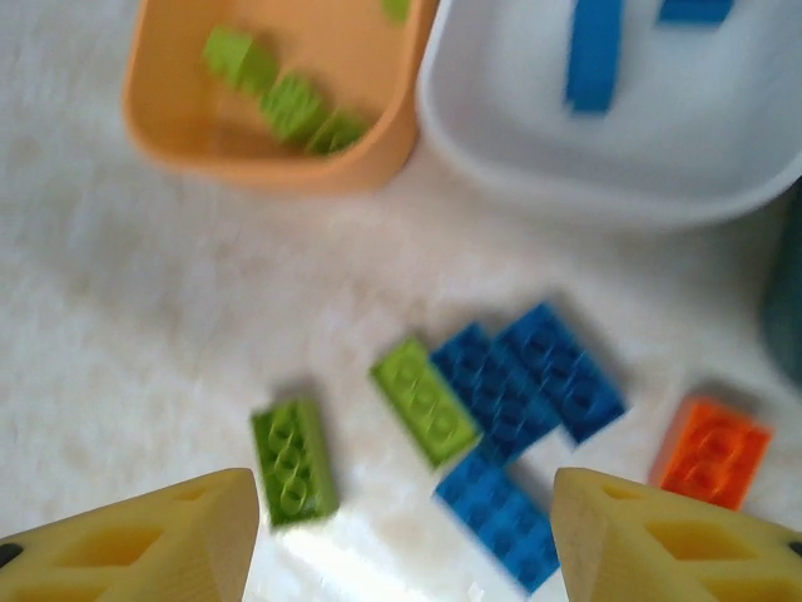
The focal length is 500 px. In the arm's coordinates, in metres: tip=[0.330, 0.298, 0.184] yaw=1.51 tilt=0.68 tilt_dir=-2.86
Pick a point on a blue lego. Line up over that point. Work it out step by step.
Blue lego: pixel (480, 494)
Where the gripper would land: (485, 435)
Error right in the image: about -0.004 m
Error up in the image: about -0.027 m
Image right, in the arm's axes = (cos(yaw), sin(yaw)) = (cos(1.51), sin(1.51)) = (0.061, 0.998)
Image up, in the arm's axes = (-sin(yaw), cos(yaw)) = (-0.998, 0.061)
Move = error right * image right + error up * image up = -0.004 * (0.061, 0.998) + (-0.027) * (-0.998, 0.061) = (0.027, -0.006) m
Target = tip + move = (0.330, 0.298) + (0.027, -0.006) = (0.357, 0.292) m
Length of the move = sqrt(0.027^2 + (-0.006)^2) = 0.028 m
Lined up already (within 0.02 m)? 0.028 >= 0.02, so no
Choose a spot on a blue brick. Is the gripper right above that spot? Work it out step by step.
Blue brick: pixel (485, 375)
Where the gripper would land: (485, 435)
Error right in the image: about 0.000 m
Error up in the image: about 0.029 m
Image right, in the arm's axes = (cos(yaw), sin(yaw)) = (cos(1.51), sin(1.51)) = (0.061, 0.998)
Image up, in the arm's axes = (-sin(yaw), cos(yaw)) = (-0.998, 0.061)
Move = error right * image right + error up * image up = 0.000 * (0.061, 0.998) + 0.029 * (-0.998, 0.061) = (-0.029, 0.002) m
Target = tip + move = (0.330, 0.298) + (-0.029, 0.002) = (0.301, 0.300) m
Length of the move = sqrt((-0.029)^2 + 0.002^2) = 0.029 m
Lined up (within 0.02 m)? 0.029 >= 0.02, so no
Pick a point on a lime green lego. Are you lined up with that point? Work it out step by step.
Lime green lego: pixel (441, 425)
Where the gripper would land: (485, 435)
Error right in the image: about -0.023 m
Error up in the image: about 0.005 m
Image right, in the arm's axes = (cos(yaw), sin(yaw)) = (cos(1.51), sin(1.51)) = (0.061, 0.998)
Image up, in the arm's axes = (-sin(yaw), cos(yaw)) = (-0.998, 0.061)
Move = error right * image right + error up * image up = -0.023 * (0.061, 0.998) + 0.005 * (-0.998, 0.061) = (-0.006, -0.023) m
Target = tip + move = (0.330, 0.298) + (-0.006, -0.023) = (0.324, 0.275) m
Length of the move = sqrt((-0.006)^2 + (-0.023)^2) = 0.024 m
Lined up (within 0.02 m)? 0.024 >= 0.02, so no
